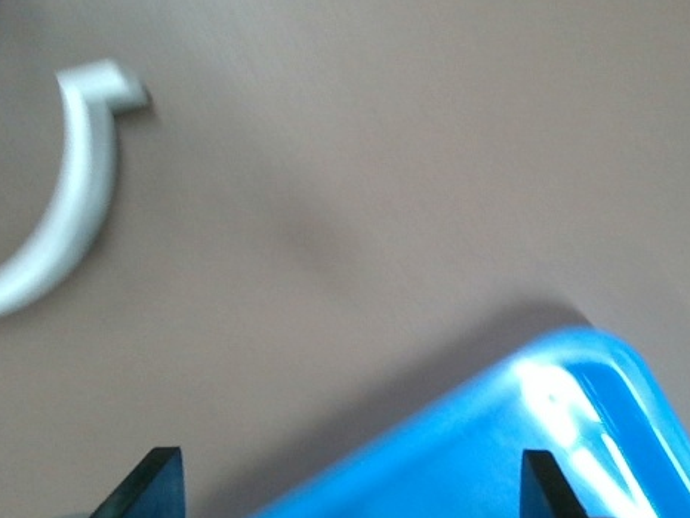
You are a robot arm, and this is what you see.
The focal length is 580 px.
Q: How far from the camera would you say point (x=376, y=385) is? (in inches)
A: approximately 11.0 in
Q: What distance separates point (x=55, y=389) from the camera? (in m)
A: approximately 0.282 m
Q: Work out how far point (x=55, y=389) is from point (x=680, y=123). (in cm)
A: approximately 32.9 cm
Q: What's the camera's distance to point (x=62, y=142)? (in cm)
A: approximately 27.3 cm
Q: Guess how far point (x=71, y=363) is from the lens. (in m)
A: approximately 0.281 m
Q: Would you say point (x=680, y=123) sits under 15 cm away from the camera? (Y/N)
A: N
